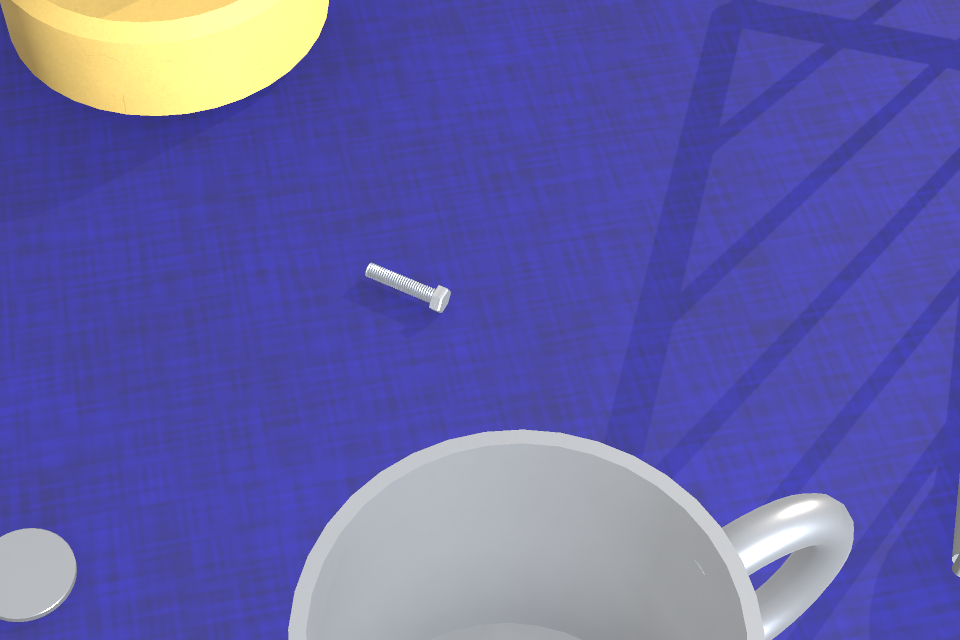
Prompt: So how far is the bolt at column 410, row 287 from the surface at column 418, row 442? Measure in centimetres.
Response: 4.4

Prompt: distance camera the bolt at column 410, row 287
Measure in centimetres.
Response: 40.4

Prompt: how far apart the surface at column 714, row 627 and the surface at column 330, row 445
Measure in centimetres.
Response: 12.2

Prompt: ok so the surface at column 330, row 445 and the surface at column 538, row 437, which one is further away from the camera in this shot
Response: surface at column 330, row 445

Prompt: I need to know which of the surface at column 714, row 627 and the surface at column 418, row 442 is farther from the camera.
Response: surface at column 418, row 442

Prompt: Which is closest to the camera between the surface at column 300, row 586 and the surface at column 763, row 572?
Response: surface at column 300, row 586

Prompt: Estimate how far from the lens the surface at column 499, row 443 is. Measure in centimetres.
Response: 29.0

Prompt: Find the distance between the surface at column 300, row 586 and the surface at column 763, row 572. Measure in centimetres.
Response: 13.3

